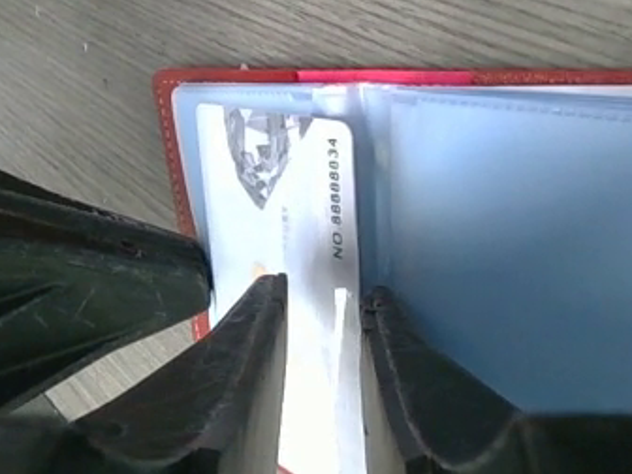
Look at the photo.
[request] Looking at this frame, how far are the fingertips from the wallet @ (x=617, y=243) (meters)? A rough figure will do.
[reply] approximately 0.06m
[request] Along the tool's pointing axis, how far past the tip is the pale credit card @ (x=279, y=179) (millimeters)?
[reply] approximately 24mm
